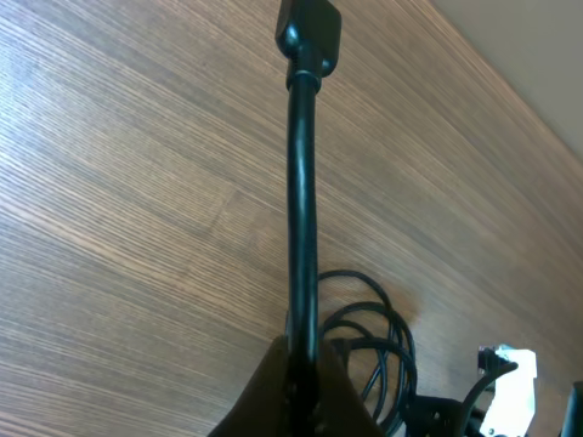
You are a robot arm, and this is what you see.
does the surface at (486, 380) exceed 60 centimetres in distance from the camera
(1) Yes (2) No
2

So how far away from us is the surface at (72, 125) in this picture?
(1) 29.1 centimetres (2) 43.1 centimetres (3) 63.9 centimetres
1

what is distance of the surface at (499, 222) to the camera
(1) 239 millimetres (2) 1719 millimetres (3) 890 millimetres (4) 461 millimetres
4

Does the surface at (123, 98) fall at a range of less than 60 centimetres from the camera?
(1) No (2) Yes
2

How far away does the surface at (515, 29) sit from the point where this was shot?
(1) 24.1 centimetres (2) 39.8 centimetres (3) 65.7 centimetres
2

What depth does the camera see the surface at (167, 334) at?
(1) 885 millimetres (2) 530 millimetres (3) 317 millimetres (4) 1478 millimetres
3

